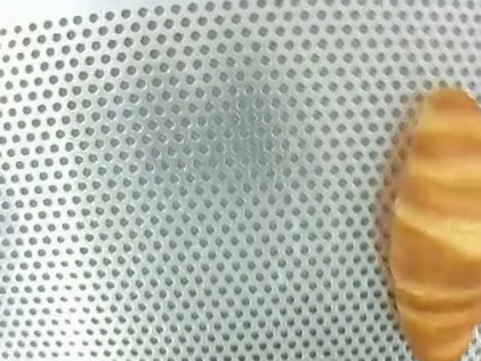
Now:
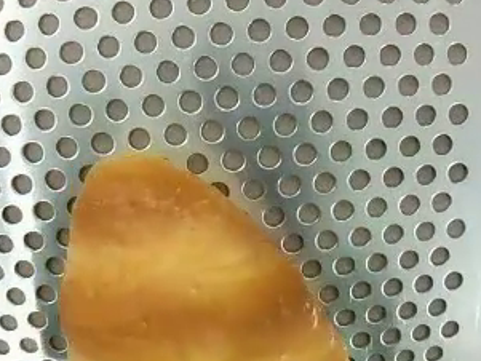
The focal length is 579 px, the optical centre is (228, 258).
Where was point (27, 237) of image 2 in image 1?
[389, 124]
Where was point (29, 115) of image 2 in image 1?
[400, 68]
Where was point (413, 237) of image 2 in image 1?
out of view
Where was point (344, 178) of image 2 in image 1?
out of view
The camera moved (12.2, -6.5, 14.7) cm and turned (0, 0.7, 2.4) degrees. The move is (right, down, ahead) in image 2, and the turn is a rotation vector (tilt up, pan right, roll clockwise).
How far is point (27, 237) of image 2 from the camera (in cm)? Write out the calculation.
In image 1: (389, 124)
Lens distortion: too large to triangulate
Depth by eye ≈ 13.1 cm
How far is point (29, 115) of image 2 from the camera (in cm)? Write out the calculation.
In image 1: (400, 68)
Lens distortion: too large to triangulate
Depth by eye ≈ 12.0 cm
